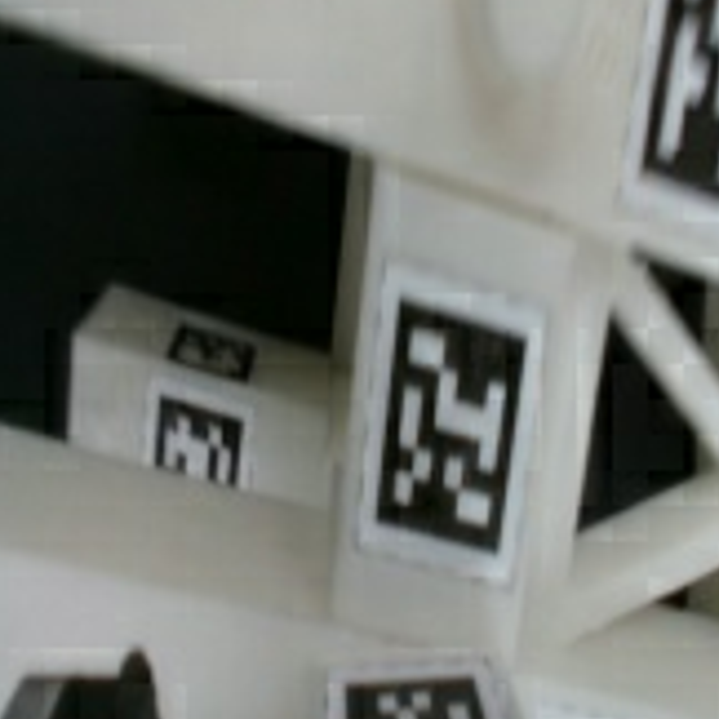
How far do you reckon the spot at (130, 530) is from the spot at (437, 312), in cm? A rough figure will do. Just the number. 5
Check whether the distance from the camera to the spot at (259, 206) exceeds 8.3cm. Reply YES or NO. YES
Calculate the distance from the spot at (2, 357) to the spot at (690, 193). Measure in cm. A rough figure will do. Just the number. 18
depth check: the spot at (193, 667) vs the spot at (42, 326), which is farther spot at (42, 326)
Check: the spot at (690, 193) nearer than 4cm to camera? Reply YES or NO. NO
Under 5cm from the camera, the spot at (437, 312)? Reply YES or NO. NO
